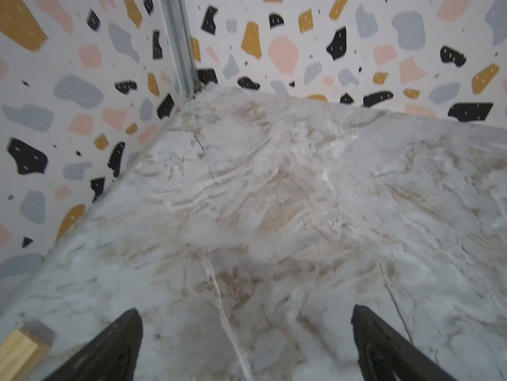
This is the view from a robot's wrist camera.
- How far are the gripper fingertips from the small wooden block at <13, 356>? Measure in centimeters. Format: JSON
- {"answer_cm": 20.8}
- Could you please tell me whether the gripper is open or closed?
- The gripper appears to be open, with a wide gap between its two dark fingers.
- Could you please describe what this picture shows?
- Two dark gripper fingers are seen over a pale marbled surface with a light wooden piece at the lower left edge, backed by white panels with a colorful terrazzo pattern.
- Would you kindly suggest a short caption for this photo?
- Marbled surface beside terrazzo-patterned walls
